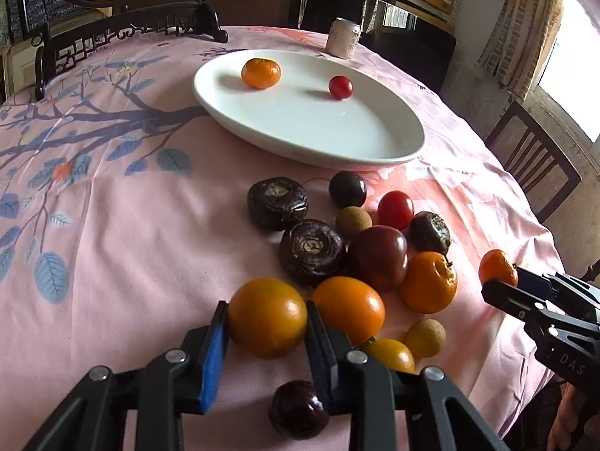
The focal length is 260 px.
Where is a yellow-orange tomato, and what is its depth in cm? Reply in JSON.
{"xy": [267, 317], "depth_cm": 9.9}
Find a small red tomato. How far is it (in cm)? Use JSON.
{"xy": [340, 87], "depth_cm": 27.0}
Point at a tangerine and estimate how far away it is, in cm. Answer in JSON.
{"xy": [261, 73], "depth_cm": 24.7}
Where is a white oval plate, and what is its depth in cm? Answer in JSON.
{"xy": [372, 141], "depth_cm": 24.3}
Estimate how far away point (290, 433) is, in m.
0.087
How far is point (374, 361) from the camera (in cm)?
7.3
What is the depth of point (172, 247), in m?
0.153
